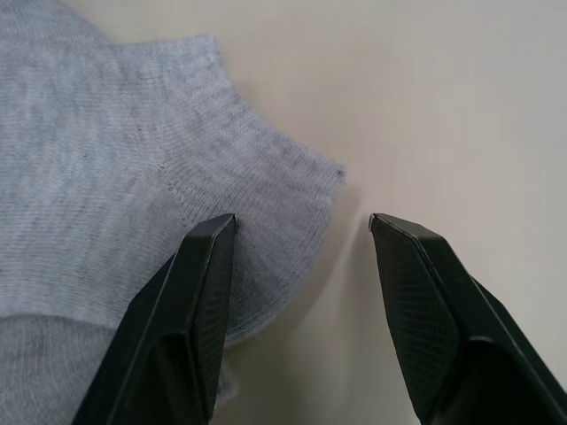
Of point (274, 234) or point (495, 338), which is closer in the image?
point (495, 338)

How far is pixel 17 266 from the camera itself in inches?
3.23

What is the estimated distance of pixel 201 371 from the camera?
0.203 feet

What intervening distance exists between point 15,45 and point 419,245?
12.1cm

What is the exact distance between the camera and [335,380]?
9.6 centimetres

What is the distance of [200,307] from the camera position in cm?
6.2

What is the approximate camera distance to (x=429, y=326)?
6.5 centimetres

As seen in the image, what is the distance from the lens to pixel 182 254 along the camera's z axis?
70 millimetres

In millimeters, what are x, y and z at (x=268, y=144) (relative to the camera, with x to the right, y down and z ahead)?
(-4, -19, 98)

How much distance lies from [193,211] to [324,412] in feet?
0.214

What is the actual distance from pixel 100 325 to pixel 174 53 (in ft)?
0.255

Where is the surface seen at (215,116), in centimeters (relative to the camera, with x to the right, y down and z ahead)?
(-1.9, -2.7, 9.9)

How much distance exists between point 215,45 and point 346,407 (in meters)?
0.111

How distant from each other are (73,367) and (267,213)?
57mm

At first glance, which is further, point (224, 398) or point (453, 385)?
point (224, 398)

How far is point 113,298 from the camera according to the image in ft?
0.277

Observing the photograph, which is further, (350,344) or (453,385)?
(350,344)

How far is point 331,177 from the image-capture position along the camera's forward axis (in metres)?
0.095

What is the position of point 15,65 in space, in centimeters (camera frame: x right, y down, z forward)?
(-7.5, -4.1, 9.7)

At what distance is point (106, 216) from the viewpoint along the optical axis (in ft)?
0.290
